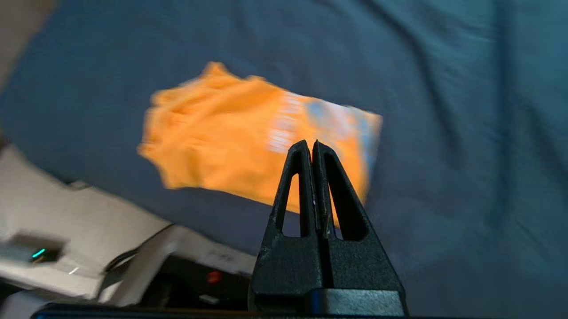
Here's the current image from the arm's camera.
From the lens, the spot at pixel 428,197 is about 351 mm away.
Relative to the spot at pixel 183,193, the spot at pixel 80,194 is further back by 733 mm.
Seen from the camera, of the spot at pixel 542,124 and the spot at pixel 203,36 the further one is the spot at pixel 203,36.
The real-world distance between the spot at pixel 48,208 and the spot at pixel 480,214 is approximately 1428 mm.
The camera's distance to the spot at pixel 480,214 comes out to 337 mm.
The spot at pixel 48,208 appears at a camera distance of 1135 mm.
